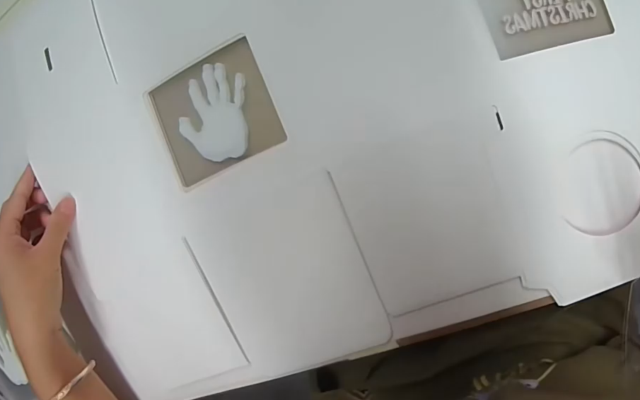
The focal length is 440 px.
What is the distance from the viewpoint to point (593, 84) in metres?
0.234

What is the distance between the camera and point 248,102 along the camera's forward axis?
11.02 inches

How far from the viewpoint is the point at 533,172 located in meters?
0.252

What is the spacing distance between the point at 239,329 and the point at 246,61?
0.187 metres

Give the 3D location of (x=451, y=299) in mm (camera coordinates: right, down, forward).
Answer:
(88, 66, 278)

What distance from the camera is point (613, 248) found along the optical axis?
9.89 inches

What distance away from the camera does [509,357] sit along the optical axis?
12.24 inches

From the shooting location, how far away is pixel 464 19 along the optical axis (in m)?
0.243

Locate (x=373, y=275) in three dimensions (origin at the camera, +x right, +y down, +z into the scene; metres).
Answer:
(0.035, 0.050, 0.284)

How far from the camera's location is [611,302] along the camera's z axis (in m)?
0.325

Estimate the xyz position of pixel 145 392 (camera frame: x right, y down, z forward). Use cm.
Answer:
(-16.5, 16.0, 34.3)

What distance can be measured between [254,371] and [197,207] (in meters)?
0.131

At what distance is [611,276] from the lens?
0.252 m

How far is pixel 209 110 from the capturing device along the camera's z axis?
285mm
